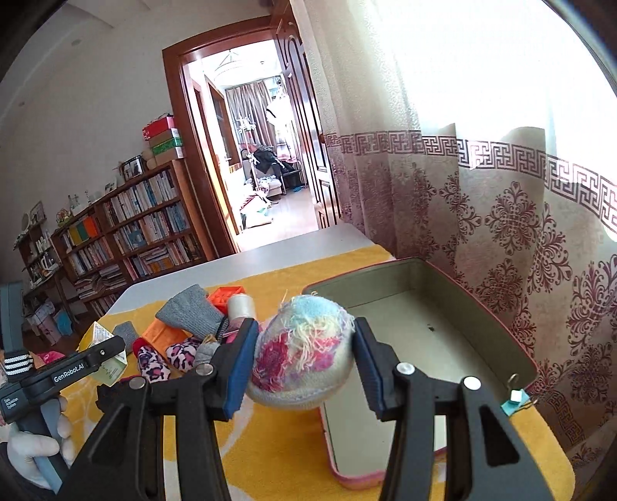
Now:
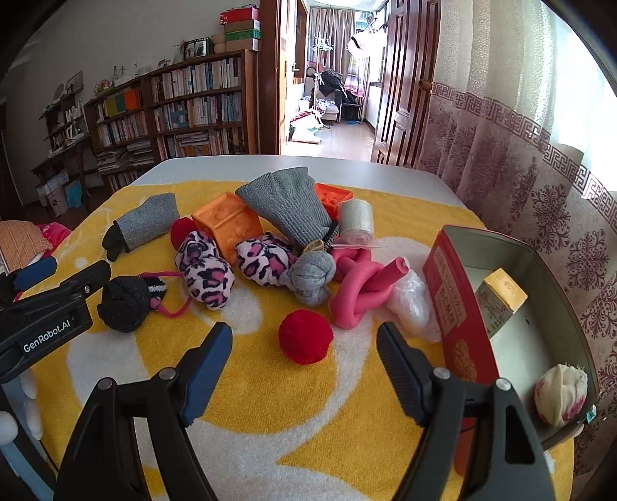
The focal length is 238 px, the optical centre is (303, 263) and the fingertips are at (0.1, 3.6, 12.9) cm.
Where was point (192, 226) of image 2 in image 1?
[143, 343]
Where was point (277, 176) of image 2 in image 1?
[175, 299]
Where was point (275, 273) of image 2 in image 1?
[189, 363]
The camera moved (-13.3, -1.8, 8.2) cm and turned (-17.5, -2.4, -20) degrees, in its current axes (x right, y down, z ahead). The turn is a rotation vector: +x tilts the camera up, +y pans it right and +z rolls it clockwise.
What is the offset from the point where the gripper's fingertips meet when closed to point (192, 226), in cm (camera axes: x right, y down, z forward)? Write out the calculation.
Match in image 1: (143, 343)
Lens distortion: too large to triangulate
Estimated depth ≈ 25.0 cm
Right of the camera ≈ -12.8 cm
Down from the camera ≈ -4.2 cm
Offset = (right, down, depth) − fingertips = (-12.8, -4.2, 25.0) − (0.1, 3.6, 12.9) = (-12.9, -7.8, 12.1) cm
If I closed now, would that point be between the fingertips? no
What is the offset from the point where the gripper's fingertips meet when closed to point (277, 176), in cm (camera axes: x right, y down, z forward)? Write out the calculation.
Match in image 1: (175, 299)
Lens distortion: too large to triangulate
Estimated depth ≈ 21.3 cm
Right of the camera ≈ -2.5 cm
Down from the camera ≈ -8.2 cm
Offset = (right, down, depth) − fingertips = (-2.5, -8.2, 21.3) − (0.1, 3.6, 12.9) = (-2.6, -11.8, 8.4) cm
If I closed now, would that point be between the fingertips? no
